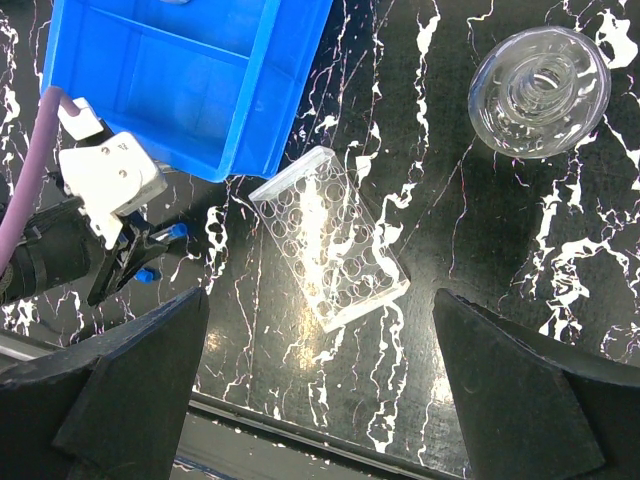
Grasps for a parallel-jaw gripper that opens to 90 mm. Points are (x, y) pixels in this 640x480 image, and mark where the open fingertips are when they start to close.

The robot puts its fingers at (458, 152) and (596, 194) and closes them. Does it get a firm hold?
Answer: No

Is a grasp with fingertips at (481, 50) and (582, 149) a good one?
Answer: Yes

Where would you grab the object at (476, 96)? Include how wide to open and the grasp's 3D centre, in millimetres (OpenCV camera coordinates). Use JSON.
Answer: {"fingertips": [[471, 63], [601, 131]], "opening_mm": 90, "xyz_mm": [133, -94, 245]}

